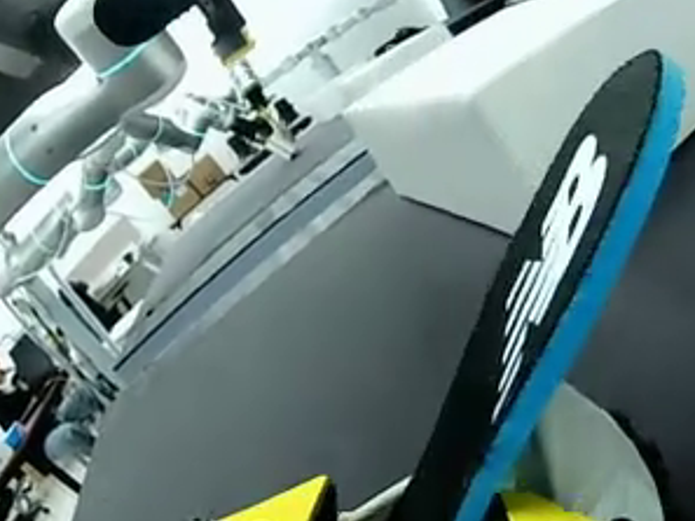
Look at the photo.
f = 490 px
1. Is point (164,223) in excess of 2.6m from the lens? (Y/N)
Y
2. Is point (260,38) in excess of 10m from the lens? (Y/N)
N
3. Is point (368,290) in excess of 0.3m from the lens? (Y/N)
Y
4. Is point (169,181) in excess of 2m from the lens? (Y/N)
Y
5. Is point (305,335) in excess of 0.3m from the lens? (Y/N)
Y
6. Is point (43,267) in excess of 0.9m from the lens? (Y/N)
Y
